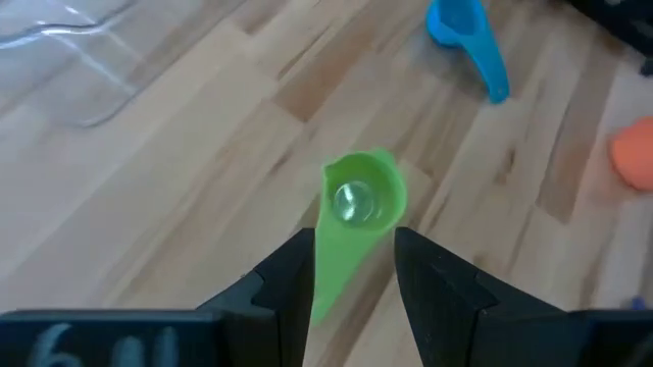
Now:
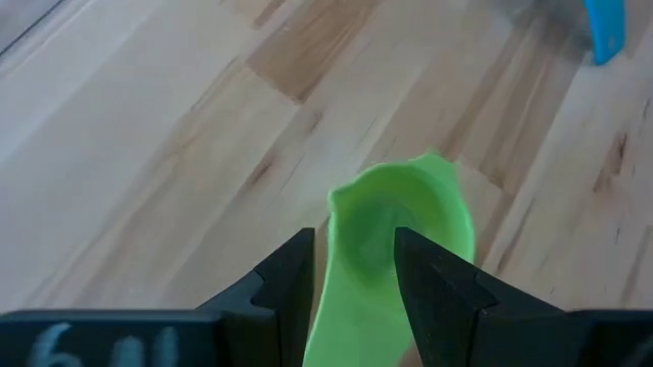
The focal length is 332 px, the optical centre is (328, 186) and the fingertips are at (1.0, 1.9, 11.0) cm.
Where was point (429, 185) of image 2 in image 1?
[380, 167]
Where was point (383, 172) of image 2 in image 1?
[353, 158]
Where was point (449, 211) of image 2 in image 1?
[394, 187]
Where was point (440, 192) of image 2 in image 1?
[388, 173]
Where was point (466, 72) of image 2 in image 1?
[408, 106]
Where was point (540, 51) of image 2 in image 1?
[456, 94]
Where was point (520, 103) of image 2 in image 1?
[443, 125]
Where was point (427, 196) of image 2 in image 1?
[379, 174]
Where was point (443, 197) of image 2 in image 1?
[390, 177]
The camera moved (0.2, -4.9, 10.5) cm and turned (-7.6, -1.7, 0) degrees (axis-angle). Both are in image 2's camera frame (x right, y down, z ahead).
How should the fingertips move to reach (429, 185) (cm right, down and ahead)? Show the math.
Same point in image 1: (380, 167)
Lens distortion: small
Without the rotation = (380, 167) rotated by (7.6, 1.7, 0) degrees = (391, 122)
Shift in y = 122 - 185 = -63 px
Pixels from centre = 122 - 186 = -64 px
Depth = (focal length × move down - pixels from centre × move ahead) / shift = (332 × (-4.9) - (-64) × 10.5) / (-63) = (-1626.8 - (-672)) / (-63) = -954.8 / (-63) = 15.2 cm
Right of the camera = (x - centre x) × depth / focal length = (429 - 328) × 15.2 / 332 = 4.6 cm
Down from the camera = (y - centre y) × depth / focal length = (185 - 186) × 15.2 / 332 = 0.0 cm
From the fingertips = (right, down, depth) - fingertips = (4.6, 0.0, 15.2) - (1.0, 1.9, 11.0) = (3.6, -1.9, 4.2) cm
Between the fingers? no
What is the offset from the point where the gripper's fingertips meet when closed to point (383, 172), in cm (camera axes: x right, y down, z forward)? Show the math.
Same point in image 1: (353, 158)
Lens distortion: small
Without the rotation = (353, 158) rotated by (7.6, 1.7, 0) degrees = (364, 113)
Shift in y = 113 - 172 = -59 px
Pixels from centre = 113 - 186 = -73 px
Depth = (focal length × move down - pixels from centre × move ahead) / shift = (332 × (-4.9) - (-73) × 10.5) / (-59) = (-1626.8 - (-766.5)) / (-59) = -860.3 / (-59) = 14.6 cm
Right of the camera = (x - centre x) × depth / focal length = (383 - 328) × 14.6 / 332 = 2.4 cm
Down from the camera = (y - centre y) × depth / focal length = (172 - 186) × 14.6 / 332 = -0.6 cm
From the fingertips = (right, down, depth) - fingertips = (2.4, -0.6, 14.6) - (1.0, 1.9, 11.0) = (1.4, -2.5, 3.6) cm
Between the fingers? no
